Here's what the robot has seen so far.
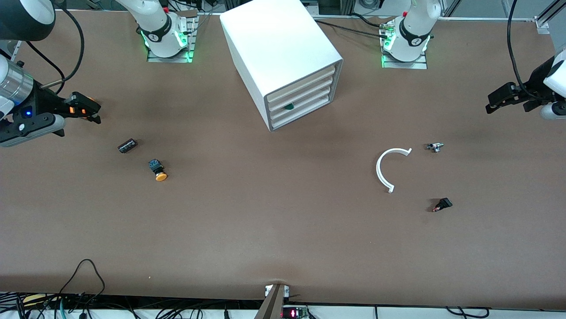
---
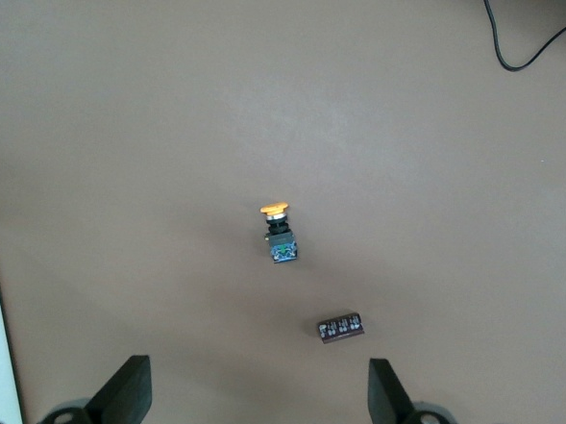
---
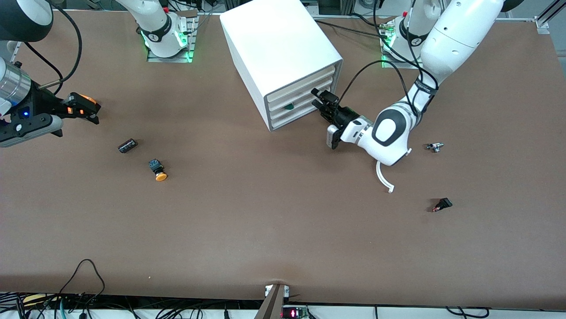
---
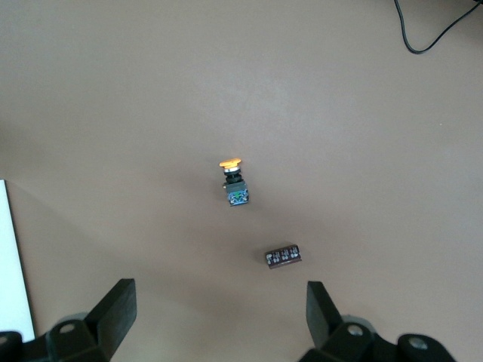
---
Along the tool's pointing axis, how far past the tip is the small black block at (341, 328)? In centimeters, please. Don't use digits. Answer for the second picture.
thirty-six centimetres
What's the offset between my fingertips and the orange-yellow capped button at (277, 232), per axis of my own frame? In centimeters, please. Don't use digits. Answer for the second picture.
right zero centimetres / up two centimetres / forward thirty-six centimetres
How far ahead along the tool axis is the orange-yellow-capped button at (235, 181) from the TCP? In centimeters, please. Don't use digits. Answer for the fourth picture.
thirty-six centimetres
